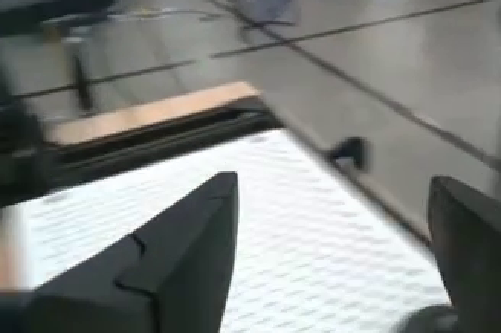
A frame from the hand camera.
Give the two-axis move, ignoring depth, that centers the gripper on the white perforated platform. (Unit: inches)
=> right 0.8 inches; down 5.8 inches
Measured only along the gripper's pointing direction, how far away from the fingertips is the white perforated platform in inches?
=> approximately 6.1 inches
